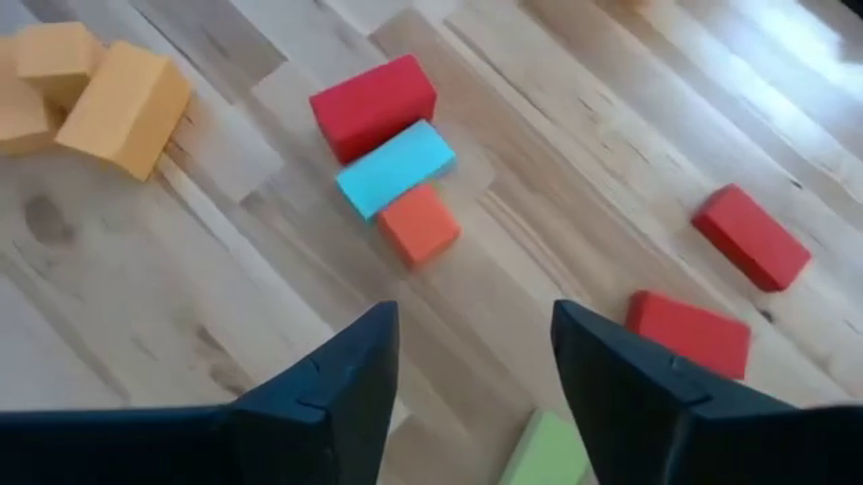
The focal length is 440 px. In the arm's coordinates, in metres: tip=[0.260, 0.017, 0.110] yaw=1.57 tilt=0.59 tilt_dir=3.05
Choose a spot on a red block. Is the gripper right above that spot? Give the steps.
Red block: at (732, 221)
Spot straight below the gripper: (447, 332)
Offset right in the picture: about 0.162 m
Offset up in the picture: about 0.062 m
Picture right, in the arm's axes = (cos(yaw), sin(yaw)) = (cos(1.57), sin(1.57)) = (0.001, 1.000)
Picture up, in the arm's axes = (-sin(yaw), cos(yaw)) = (-1.000, 0.001)
Move = offset right * picture right + offset up * picture up = 0.162 * (0.001, 1.000) + 0.062 * (-1.000, 0.001) = (-0.062, 0.162) m
New position = tip + move = (0.260, 0.017) + (-0.062, 0.162) = (0.198, 0.179) m
Distance to move = sqrt((-0.062)^2 + 0.162^2) = 0.173 m
Lined up (within 0.02 m)? 0.173 >= 0.02, so no
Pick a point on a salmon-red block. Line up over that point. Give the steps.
Salmon-red block: at (699, 334)
Spot straight below the gripper: (447, 332)
Offset right in the picture: about 0.131 m
Offset up in the picture: about -0.001 m
Picture right, in the arm's axes = (cos(yaw), sin(yaw)) = (cos(1.57), sin(1.57)) = (0.001, 1.000)
Picture up, in the arm's axes = (-sin(yaw), cos(yaw)) = (-1.000, 0.001)
Move = offset right * picture right + offset up * picture up = 0.131 * (0.001, 1.000) + (-0.001) * (-1.000, 0.001) = (0.001, 0.131) m
New position = tip + move = (0.260, 0.017) + (0.001, 0.131) = (0.261, 0.148) m
Distance to move = sqrt(0.001^2 + 0.131^2) = 0.131 m
Lined up to begin with (within 0.02 m)? 0.131 >= 0.02, so no
